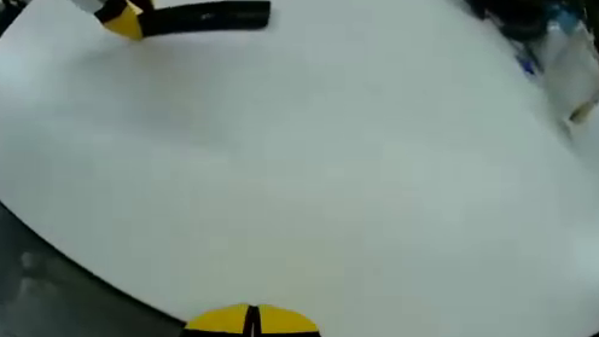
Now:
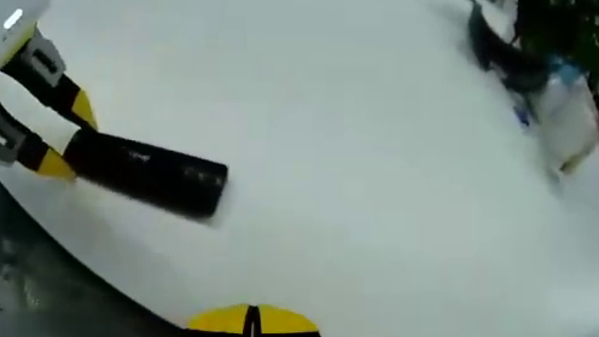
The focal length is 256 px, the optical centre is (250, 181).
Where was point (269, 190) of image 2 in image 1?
[265, 167]
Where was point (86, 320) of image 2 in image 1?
[98, 327]
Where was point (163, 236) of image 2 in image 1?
[161, 230]
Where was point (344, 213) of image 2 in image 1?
[349, 182]
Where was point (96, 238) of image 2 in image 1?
[95, 242]
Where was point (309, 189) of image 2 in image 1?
[308, 160]
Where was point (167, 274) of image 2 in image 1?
[169, 270]
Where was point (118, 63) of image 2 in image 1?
[97, 61]
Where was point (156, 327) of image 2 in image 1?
[166, 326]
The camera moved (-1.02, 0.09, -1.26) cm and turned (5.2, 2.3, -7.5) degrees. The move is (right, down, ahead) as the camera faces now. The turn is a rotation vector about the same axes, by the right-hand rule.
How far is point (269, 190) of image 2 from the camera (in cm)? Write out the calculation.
Match in image 1: (265, 167)
Lens distortion: small
Without the rotation = (265, 167) rotated by (-5.2, -2.3, 7.5) degrees = (255, 192)
Parallax in x = 255 − 269 = -14 px
Pixels from centre = 255 − 250 = 5 px
Depth = (focal length × move right − pixels from centre × move ahead) ÷ parallax = (256 × (-1.02) − 5 × (-1.26)) ÷ (-14) = (-261.12 − (-6.3)) ÷ (-14) = -254.82 ÷ (-14) = 18.2 cm
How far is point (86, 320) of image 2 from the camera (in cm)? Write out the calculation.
Match in image 1: (98, 327)
Lens distortion: too large to triangulate
Depth ≈ 13.8 cm
